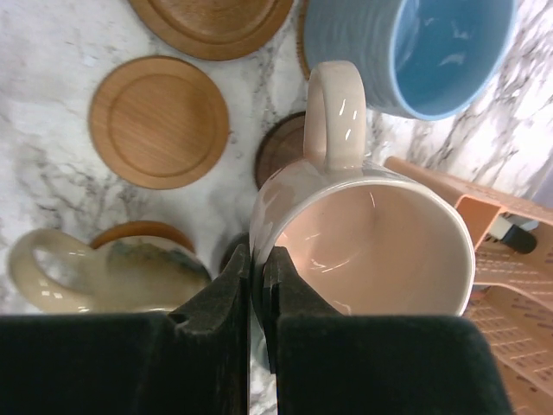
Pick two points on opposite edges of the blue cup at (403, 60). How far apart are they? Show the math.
Physical size ≈ 12.1 cm
Opposite edges: (306, 60), (501, 60)
Size in the image = 501 − 306 = 195 px
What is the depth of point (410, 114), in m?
0.20
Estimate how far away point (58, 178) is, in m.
0.22
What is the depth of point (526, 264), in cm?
47.1
